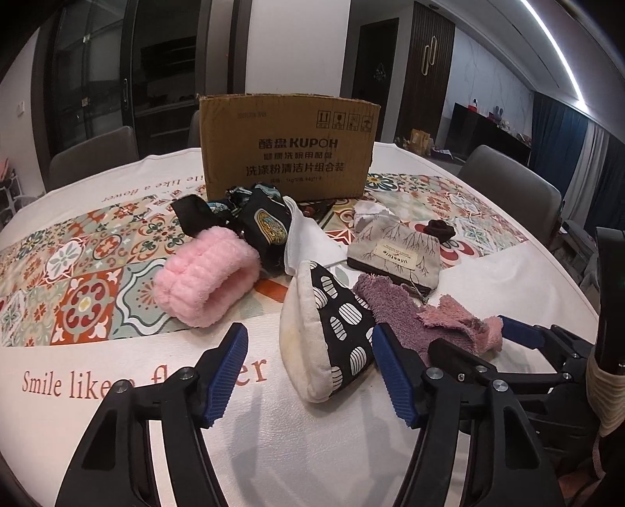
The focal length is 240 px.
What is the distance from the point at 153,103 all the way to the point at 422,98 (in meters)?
3.577

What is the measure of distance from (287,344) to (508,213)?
0.709m

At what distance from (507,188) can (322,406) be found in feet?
2.465

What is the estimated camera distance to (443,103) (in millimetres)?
2099

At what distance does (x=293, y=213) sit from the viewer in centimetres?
21.8

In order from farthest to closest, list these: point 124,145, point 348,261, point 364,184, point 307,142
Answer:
point 124,145 → point 364,184 → point 307,142 → point 348,261

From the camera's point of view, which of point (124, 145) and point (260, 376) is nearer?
point (260, 376)

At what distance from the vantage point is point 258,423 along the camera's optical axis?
12.6cm

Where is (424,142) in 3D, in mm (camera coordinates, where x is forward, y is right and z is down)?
(2119, 1228, -1322)

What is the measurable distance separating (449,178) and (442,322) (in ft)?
1.887

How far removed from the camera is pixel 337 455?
114mm

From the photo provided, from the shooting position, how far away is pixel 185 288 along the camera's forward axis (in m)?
0.151

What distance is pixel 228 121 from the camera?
22.0cm

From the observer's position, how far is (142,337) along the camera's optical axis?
15.7 centimetres

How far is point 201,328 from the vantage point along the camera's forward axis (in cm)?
17.3

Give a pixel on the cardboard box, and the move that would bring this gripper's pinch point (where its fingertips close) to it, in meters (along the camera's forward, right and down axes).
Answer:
(289, 146), offset (0.137, -0.024, -0.179)

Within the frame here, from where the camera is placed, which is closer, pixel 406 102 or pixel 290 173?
pixel 290 173

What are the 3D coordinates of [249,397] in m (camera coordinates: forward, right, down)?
(0.139, -0.040, 0.088)
